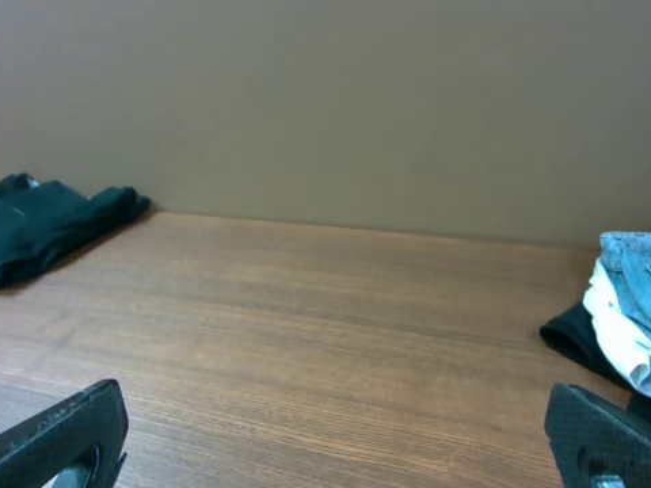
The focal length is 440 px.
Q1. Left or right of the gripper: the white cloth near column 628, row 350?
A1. The white cloth near column 628, row 350? right.

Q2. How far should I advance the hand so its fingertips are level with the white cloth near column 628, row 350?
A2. The white cloth near column 628, row 350: 22.0 centimetres.

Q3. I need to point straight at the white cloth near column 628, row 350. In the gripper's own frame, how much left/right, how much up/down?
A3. The gripper should go 23.1 centimetres to the right and 15.9 centimetres down.

